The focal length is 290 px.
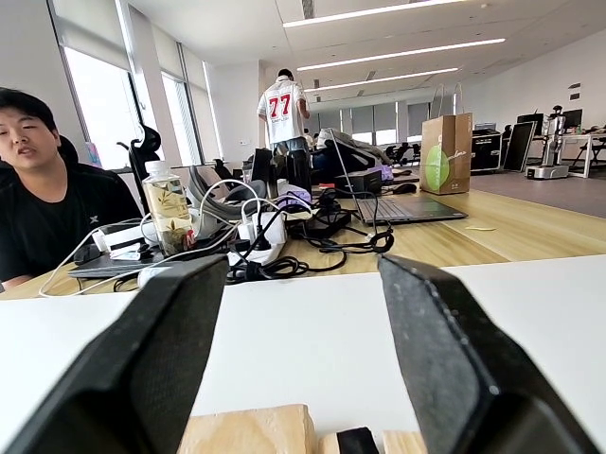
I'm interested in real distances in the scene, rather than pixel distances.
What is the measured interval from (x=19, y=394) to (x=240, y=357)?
20.7cm

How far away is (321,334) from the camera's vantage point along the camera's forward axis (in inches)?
11.99

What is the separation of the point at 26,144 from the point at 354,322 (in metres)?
1.097

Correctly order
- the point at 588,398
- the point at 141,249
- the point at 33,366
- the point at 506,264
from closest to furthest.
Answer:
the point at 588,398 → the point at 33,366 → the point at 506,264 → the point at 141,249

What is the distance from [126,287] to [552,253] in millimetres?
709

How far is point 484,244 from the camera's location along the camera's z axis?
0.529 m

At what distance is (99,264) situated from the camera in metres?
0.589

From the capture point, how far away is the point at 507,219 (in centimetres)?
65.7

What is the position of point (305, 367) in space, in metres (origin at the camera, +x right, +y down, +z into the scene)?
(0.002, 0.112, 0.260)

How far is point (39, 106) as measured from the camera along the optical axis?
876 mm

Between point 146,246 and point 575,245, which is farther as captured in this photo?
point 146,246

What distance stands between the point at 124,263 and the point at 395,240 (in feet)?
1.812

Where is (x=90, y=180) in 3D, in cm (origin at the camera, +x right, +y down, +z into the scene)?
(-74.6, -22.3, 101.1)

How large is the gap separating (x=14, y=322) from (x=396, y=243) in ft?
2.122

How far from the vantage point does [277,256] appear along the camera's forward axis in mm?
587

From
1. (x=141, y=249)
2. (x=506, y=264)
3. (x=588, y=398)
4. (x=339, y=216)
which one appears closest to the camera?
(x=588, y=398)

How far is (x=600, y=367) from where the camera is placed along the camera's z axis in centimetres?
22.0

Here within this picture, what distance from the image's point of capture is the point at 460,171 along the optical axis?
1.038 m

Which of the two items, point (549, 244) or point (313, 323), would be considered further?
point (549, 244)

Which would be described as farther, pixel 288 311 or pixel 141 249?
pixel 141 249

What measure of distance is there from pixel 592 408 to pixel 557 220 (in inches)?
21.93

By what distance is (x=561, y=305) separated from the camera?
30.5 cm

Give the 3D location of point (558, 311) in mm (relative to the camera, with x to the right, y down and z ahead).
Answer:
(263, 70, 295)
